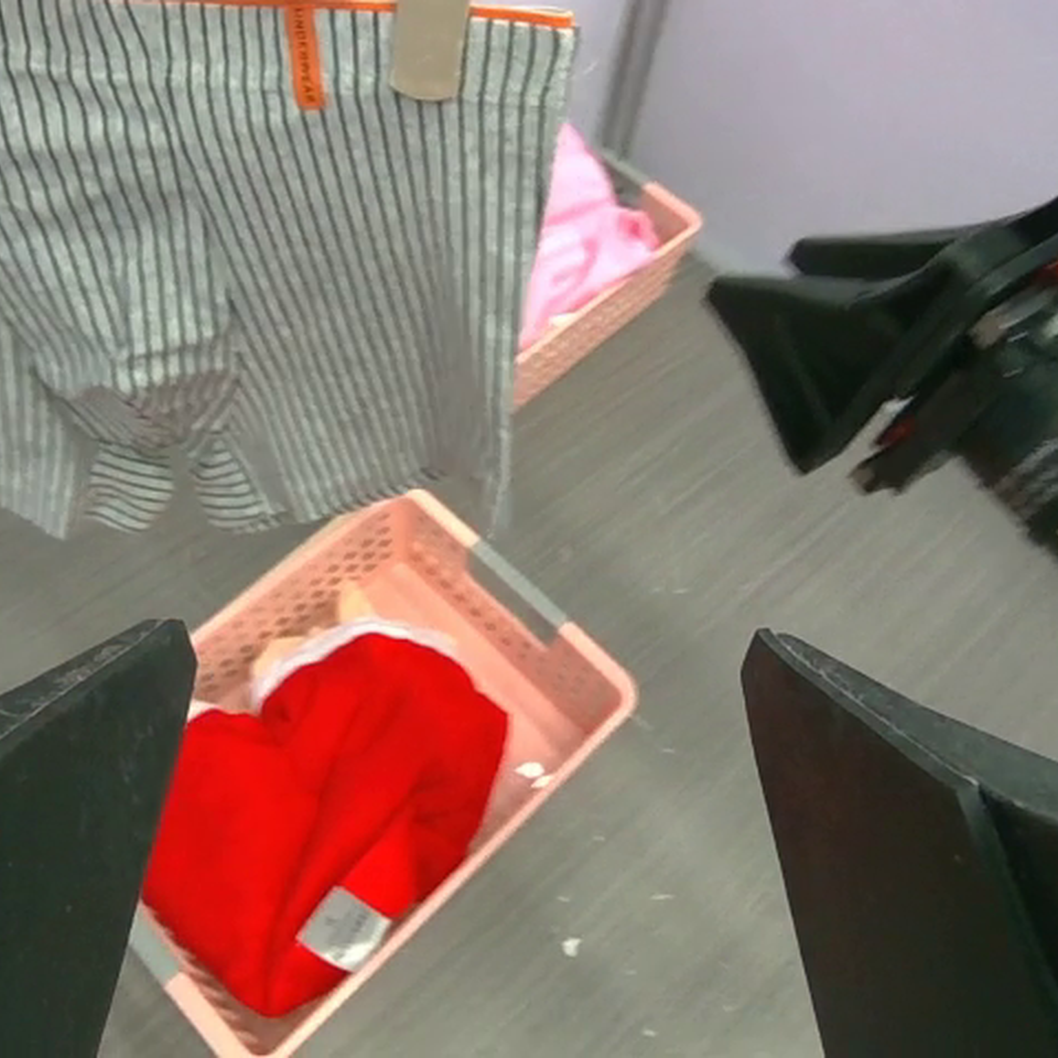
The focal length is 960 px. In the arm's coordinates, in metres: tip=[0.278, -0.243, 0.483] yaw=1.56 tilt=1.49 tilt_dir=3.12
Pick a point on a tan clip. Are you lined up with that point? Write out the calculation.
Tan clip: at (428, 87)
Going straight down, the gripper lands at: (403, 1047)
Offset right in the picture: about -0.010 m (as if seen from straight overhead; perspective puts the point's pixel right of the landing spot)
Offset up in the picture: about 0.213 m
Picture right, in the arm's axes = (cos(yaw), sin(yaw)) = (cos(1.56), sin(1.56)) = (0.011, 1.000)
Picture up, in the arm's axes = (-sin(yaw), cos(yaw)) = (-1.000, 0.011)
Move = offset right * picture right + offset up * picture up = -0.010 * (0.011, 1.000) + 0.213 * (-1.000, 0.011) = (-0.213, -0.008) m
Goal = tip + move = (0.278, -0.243) + (-0.213, -0.008) = (0.065, -0.251) m
Distance to move = sqrt((-0.213)^2 + (-0.008)^2) = 0.213 m
Lined up (within 0.02 m)? 0.213 >= 0.02, so no
